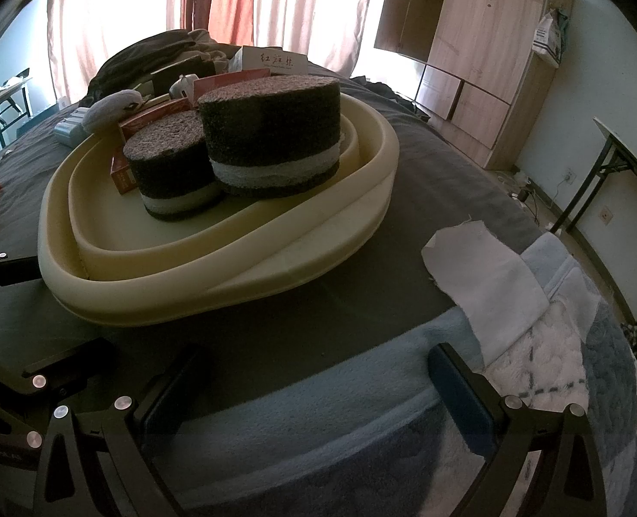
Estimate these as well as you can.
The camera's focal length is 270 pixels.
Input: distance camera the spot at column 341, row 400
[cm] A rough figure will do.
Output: 10 cm, roughly.
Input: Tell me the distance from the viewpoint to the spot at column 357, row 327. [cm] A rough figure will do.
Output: I'd estimate 12 cm.
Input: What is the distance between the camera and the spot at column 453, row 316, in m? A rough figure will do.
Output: About 0.12 m from the camera.
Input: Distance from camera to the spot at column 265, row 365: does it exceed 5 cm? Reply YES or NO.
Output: YES
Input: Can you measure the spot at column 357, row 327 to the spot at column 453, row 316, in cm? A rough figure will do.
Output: ~5 cm
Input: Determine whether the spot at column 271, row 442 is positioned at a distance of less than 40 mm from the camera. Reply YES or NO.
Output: NO
